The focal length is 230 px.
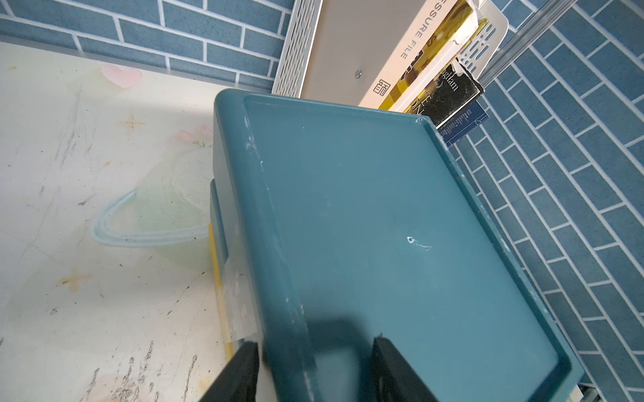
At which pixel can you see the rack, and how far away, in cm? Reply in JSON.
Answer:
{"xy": [292, 46], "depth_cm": 38.0}

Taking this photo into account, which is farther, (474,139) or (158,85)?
(474,139)

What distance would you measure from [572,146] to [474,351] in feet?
2.224

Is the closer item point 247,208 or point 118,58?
point 247,208

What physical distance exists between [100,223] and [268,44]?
0.404 meters

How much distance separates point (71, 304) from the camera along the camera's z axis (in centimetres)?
23.2

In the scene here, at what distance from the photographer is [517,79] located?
596 mm

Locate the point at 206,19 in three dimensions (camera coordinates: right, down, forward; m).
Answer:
(-0.186, -0.315, 0.387)

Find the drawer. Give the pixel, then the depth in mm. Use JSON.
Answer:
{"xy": [383, 226], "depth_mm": 126}

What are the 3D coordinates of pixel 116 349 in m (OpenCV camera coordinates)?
(-0.204, 0.130, 0.231)

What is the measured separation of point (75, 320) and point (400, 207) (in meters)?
0.327

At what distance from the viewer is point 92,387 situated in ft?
0.701

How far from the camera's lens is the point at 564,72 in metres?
0.521

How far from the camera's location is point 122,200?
291 mm

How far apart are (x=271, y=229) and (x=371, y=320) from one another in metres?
0.056

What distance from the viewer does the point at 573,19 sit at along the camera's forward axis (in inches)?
19.91

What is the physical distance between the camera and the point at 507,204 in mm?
626

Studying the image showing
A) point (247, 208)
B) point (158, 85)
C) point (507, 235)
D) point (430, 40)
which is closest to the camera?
point (247, 208)

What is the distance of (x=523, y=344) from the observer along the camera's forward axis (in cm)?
13.1
